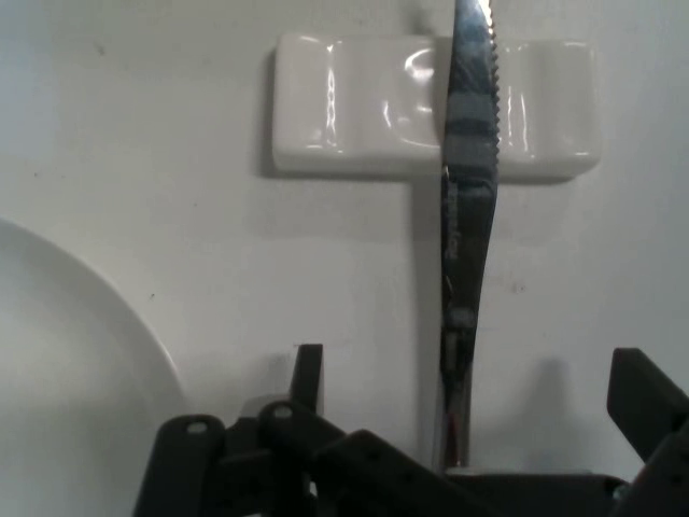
Q: Depth of the spot at pixel x=635, y=255 from the viewer?
A: 22.4 cm.
Q: What's the camera's distance to the spot at pixel x=271, y=236?
A: 21.7 cm.
Q: Tell me how far into the scene the spot at pixel x=276, y=175 sits, measured from the camera.
A: 21.8 cm.
Q: Tell me the distance between the camera and the spot at pixel x=392, y=403.
A: 21.5 cm.
Q: What depth would a depth sensor at the camera report for the spot at pixel x=33, y=343?
A: 20.5 cm.
Q: Check whether the distance from the camera to the spot at pixel x=151, y=220 is below 10 cm. (Y/N)
A: N.
